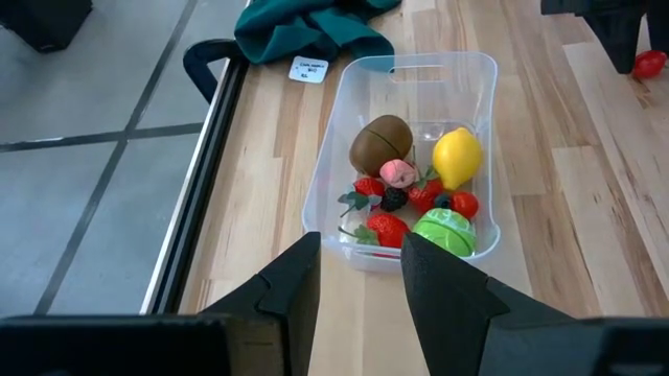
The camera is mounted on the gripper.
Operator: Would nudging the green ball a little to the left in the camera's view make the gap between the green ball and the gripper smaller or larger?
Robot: smaller
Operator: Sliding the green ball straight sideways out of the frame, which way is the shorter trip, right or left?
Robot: right
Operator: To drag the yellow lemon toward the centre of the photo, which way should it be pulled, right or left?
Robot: left
